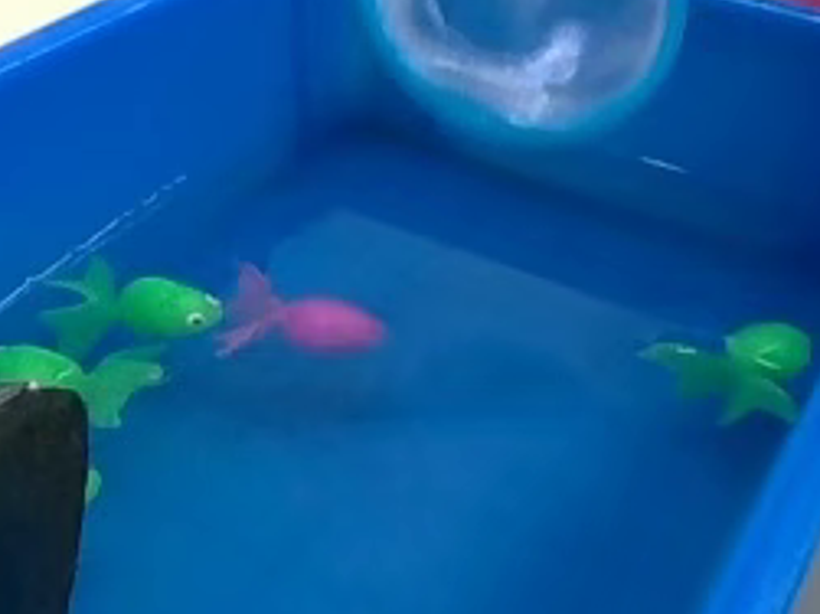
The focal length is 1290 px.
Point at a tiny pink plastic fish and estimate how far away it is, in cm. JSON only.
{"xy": [321, 324], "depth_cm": 29.9}
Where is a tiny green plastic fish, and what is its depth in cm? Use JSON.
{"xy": [743, 373], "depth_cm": 29.1}
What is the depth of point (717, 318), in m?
0.31
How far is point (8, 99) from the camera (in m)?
0.25
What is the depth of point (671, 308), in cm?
31.1
